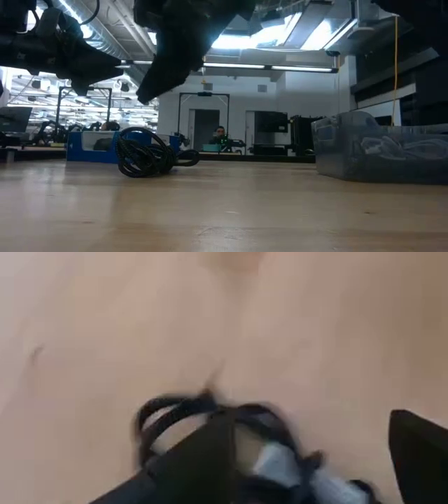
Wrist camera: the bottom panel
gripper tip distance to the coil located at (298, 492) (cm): 8
